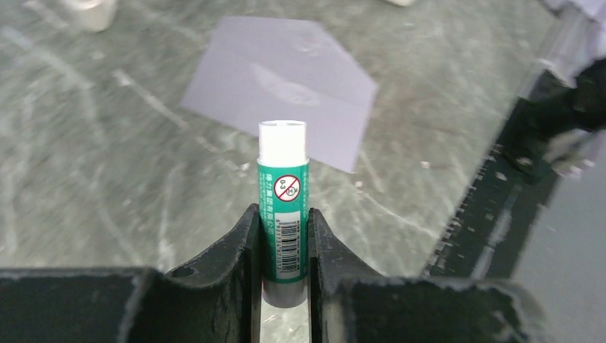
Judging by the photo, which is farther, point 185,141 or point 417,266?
point 417,266

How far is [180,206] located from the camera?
0.341 m

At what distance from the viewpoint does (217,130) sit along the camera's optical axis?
369mm

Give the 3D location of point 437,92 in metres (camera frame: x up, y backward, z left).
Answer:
(0.117, -0.473, -0.200)

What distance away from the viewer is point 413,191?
42.6cm

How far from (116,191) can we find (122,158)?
3.5 centimetres

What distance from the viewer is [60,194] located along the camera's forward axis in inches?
12.28

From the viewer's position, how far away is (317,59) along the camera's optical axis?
0.424m

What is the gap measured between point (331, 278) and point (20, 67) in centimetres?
41.1

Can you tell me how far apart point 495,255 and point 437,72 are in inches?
10.86

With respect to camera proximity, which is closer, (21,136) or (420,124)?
(21,136)

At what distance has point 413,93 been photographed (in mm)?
460

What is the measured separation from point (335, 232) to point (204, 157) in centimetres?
17.6

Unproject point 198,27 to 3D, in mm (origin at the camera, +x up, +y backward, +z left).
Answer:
(174, -389, 127)

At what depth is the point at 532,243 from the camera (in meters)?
0.461

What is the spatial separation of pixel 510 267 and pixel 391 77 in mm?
314

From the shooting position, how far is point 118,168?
0.332 m

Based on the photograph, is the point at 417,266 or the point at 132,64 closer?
the point at 132,64

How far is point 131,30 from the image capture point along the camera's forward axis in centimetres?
36.6

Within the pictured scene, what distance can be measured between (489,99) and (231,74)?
1.303 feet

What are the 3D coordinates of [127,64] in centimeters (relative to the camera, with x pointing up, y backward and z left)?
(12.0, -35.7, 19.6)

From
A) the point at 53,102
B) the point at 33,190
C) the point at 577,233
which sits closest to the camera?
the point at 33,190

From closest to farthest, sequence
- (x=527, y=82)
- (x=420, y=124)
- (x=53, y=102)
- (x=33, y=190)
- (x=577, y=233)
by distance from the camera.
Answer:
(x=33, y=190) < (x=53, y=102) < (x=420, y=124) < (x=577, y=233) < (x=527, y=82)
